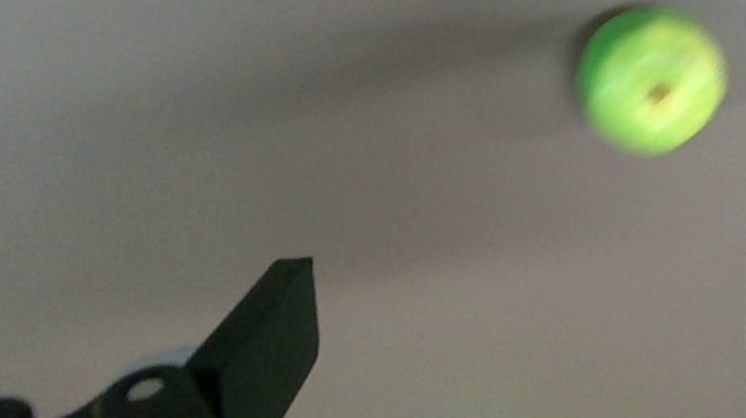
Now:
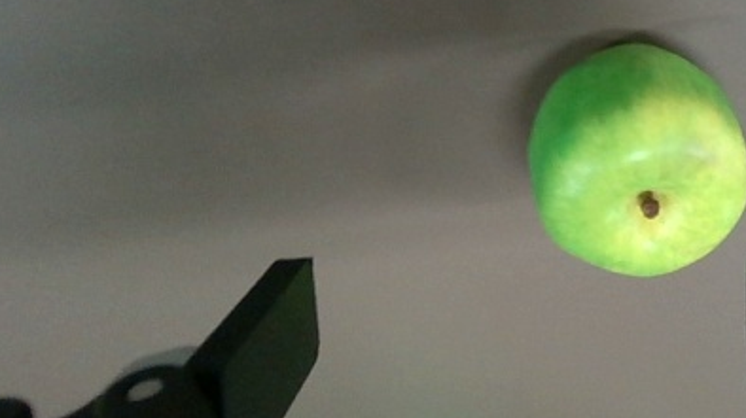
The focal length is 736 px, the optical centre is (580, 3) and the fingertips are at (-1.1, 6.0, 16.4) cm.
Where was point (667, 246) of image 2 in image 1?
[668, 126]
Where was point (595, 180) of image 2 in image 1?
[620, 80]
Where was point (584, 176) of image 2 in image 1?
[613, 79]
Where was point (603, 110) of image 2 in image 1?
[623, 36]
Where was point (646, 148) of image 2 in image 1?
[651, 55]
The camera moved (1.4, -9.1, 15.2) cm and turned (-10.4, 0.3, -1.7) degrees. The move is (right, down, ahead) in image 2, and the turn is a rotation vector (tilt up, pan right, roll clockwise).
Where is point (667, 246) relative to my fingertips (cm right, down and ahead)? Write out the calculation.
In image 1: (668, 126)
Lens distortion: small
With the camera's turn undone = (668, 126) rotated by (10.4, -0.3, 1.7) degrees = (661, -6)
Parallax in y = -6 - 246 = -252 px
Pixels from centre = -6 - 3 = -9 px
Depth = (focal length * move down - pixels from centre * move ahead) / parallax = (736 * (-9.1) - (-9) * 15.2) / (-252) = (-6697.6 - (-136.8)) / (-252) = -6560.8 / (-252) = 26.0 cm
Right of the camera = (x - centre x) * depth / focal length = (667 - 580) * 26.0 / 736 = 3.1 cm
Down from the camera = (y - centre y) * depth / focal length = (246 - 3) * 26.0 / 736 = 8.6 cm
Offset = (right, down, depth) - fingertips = (3.1, 8.6, 26.0) - (-1.1, 6.0, 16.4) = (4.2, 2.6, 9.6) cm
Between the fingers? no
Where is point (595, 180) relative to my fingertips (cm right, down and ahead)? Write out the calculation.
In image 1: (620, 80)
Lens distortion: small
With the camera's turn undone = (620, 80) rotated by (10.4, -0.3, 1.7) degrees = (616, -53)
Parallax in y = -53 - 180 = -233 px
Pixels from centre = -53 - 3 = -56 px
Depth = (focal length * move down - pixels from centre * move ahead) / parallax = (736 * (-9.1) - (-56) * 15.2) / (-233) = (-6697.6 - (-851.2)) / (-233) = -5846.4 / (-233) = 25.1 cm
Right of the camera = (x - centre x) * depth / focal length = (595 - 580) * 25.1 / 736 = 0.5 cm
Down from the camera = (y - centre y) * depth / focal length = (180 - 3) * 25.1 / 736 = 6.0 cm
Offset = (right, down, depth) - fingertips = (0.5, 6.0, 25.1) - (-1.1, 6.0, 16.4) = (1.6, 0.0, 8.7) cm
Between the fingers? no
